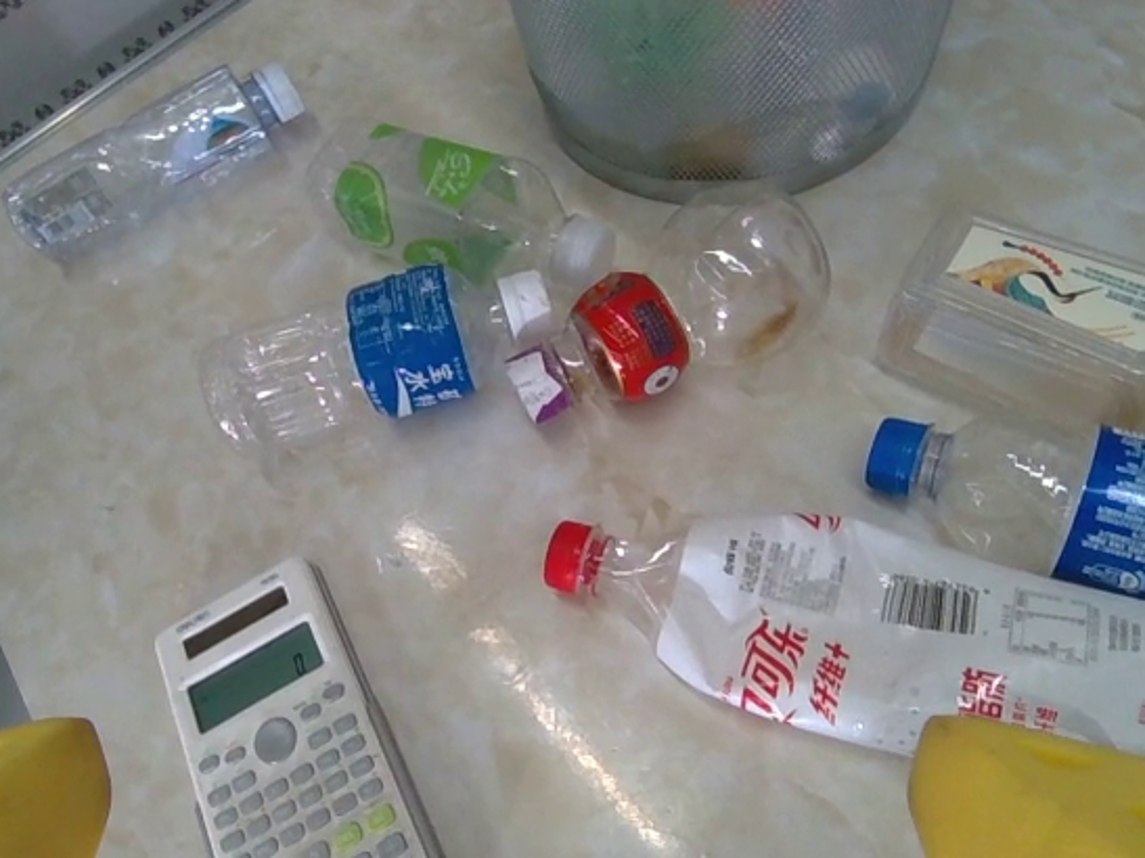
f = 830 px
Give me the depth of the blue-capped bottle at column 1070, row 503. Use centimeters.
27.7 centimeters
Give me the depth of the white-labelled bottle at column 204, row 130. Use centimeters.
49.8 centimeters
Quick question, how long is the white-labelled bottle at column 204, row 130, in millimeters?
179 millimeters
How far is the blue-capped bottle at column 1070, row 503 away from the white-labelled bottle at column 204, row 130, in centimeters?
48.5 centimeters
